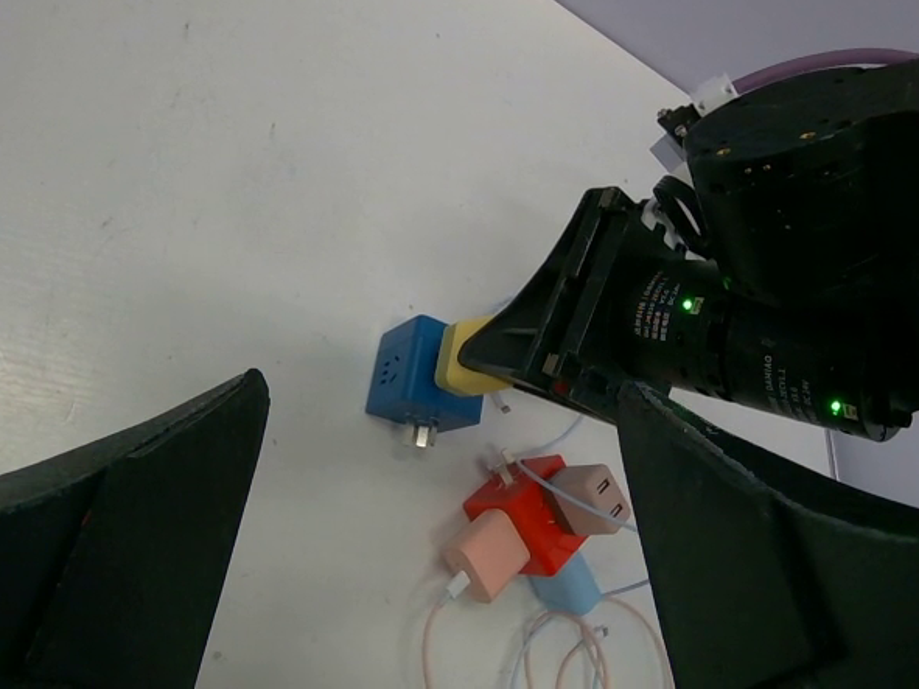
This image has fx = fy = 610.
How far must the arm move sideways so the gripper is aligned with the red cube socket at (524, 501), in meters? Return JSON. Count right as positive.
=> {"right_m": 0.044}
Left or right of the gripper: the blue cube at (403, 394)? Return JSON.
=> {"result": "left"}
Distance between end-effector fingertips and the yellow plug at (453, 377), in meters? Return JSON.
=> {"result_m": 0.202}
Estimate depth: the blue cube at (403, 394). Use meters. Return JSON.
=> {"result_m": 0.378}
find the forward offset of the red cube socket at (524, 501) from the fingertips along the gripper's pointing direction
Use meters. Return JSON.
=> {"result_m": 0.082}
